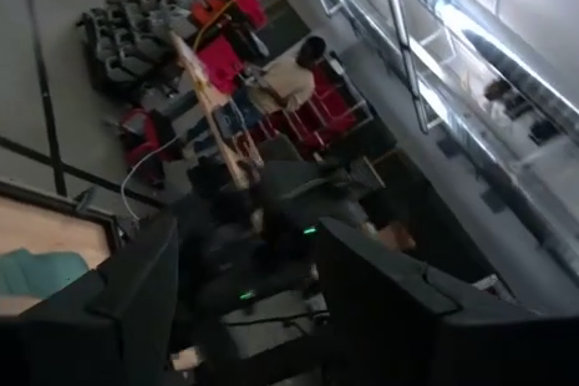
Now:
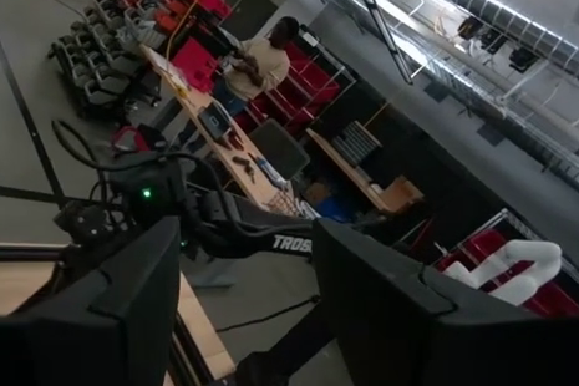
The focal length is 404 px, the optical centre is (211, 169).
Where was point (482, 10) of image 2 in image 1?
[513, 75]
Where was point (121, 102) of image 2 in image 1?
[138, 85]
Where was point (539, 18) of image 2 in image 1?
[568, 93]
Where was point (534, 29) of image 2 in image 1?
[562, 104]
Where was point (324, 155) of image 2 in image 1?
hidden
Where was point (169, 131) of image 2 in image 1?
[180, 123]
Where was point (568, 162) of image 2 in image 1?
[566, 244]
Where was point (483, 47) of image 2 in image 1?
[505, 112]
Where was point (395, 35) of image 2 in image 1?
[421, 82]
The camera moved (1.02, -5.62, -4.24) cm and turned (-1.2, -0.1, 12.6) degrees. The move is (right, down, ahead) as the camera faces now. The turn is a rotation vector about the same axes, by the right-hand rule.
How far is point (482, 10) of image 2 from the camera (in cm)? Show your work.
Same point in image 1: (513, 75)
Lens distortion: small
With the camera's turn undone = (513, 75) rotated by (1.2, 0.1, -12.6) degrees = (487, 2)
Disparity in y = 2 - 10 = -8 px, too small to triangulate
Depth ≈ 344.6 cm
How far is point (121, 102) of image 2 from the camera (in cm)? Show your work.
Same point in image 1: (138, 85)
Lens distortion: small
With the camera's turn undone = (138, 85) rotated by (1.2, 0.1, -12.6) degrees = (121, 94)
Disparity in y = 94 - 102 = -8 px, too small to triangulate
Depth ≈ 332.2 cm
